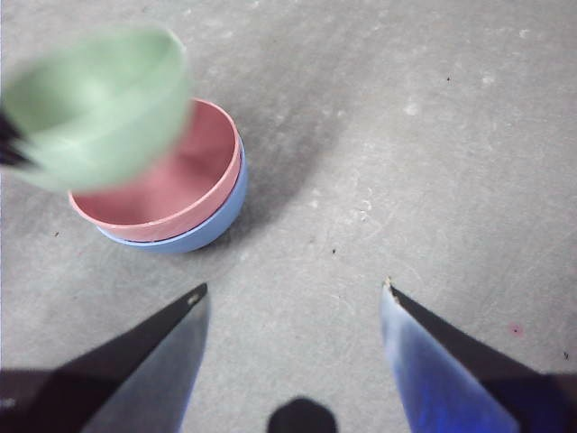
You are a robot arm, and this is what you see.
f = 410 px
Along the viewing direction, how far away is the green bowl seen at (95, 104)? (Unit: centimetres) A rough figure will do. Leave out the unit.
34
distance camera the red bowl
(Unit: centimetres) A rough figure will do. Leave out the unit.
43
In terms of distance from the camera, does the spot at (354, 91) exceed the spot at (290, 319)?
yes
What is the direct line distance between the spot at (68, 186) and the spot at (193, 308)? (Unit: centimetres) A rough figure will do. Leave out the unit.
21
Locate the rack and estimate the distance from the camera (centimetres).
not found
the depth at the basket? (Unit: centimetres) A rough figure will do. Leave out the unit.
no basket visible
